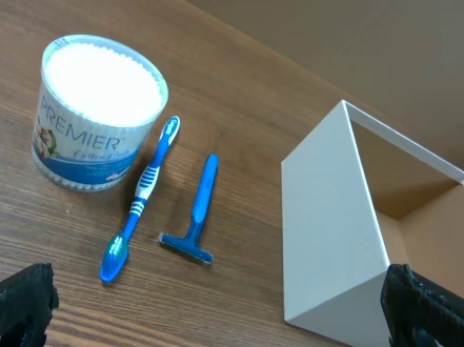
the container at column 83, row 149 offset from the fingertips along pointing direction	0.13m
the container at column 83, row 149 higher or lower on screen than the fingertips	higher
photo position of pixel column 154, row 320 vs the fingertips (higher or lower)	lower
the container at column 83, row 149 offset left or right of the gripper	0.09m left
